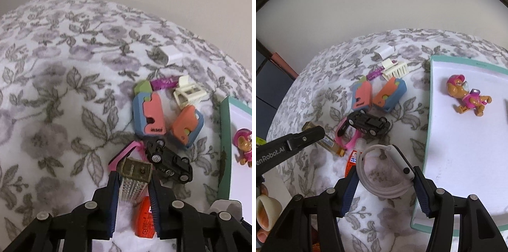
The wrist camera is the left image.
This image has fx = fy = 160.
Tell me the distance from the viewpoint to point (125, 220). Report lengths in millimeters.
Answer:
167 mm
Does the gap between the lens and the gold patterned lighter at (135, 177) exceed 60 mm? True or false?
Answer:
True
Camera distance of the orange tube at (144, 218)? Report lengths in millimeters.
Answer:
157 mm
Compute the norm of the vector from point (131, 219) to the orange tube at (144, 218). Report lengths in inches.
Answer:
0.8 in
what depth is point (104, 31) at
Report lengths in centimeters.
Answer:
32.5 cm
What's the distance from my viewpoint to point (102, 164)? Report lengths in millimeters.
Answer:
194 mm
